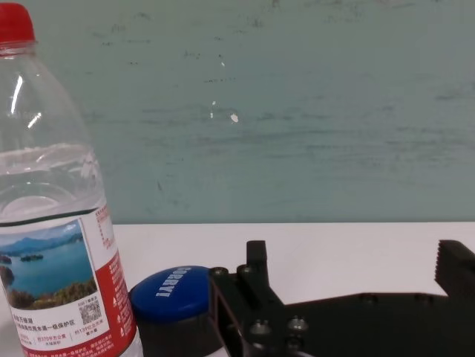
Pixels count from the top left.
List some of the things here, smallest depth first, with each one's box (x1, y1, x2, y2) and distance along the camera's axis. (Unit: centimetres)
- plastic water bottle: [0, 3, 142, 357]; 22.7 cm
- blue buzzer button: [131, 266, 209, 323]; 31.1 cm

